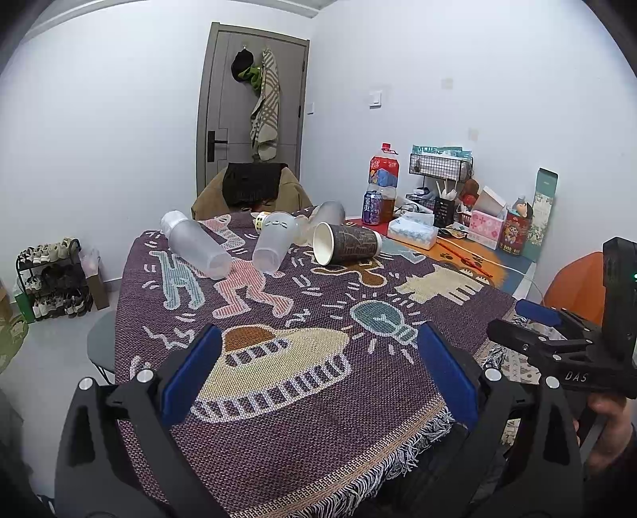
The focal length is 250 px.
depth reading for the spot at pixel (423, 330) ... 0.108 m
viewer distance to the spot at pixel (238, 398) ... 0.212 m
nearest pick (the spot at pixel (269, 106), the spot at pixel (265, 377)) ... the spot at pixel (265, 377)
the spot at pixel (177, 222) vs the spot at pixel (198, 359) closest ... the spot at pixel (198, 359)
